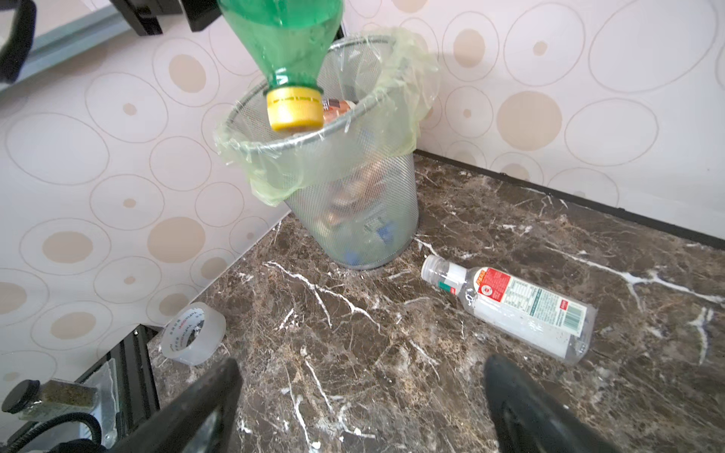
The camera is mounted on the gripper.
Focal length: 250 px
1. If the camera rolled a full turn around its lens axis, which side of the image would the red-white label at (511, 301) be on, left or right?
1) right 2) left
1) right
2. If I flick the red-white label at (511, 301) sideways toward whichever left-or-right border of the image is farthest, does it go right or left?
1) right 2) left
2) left
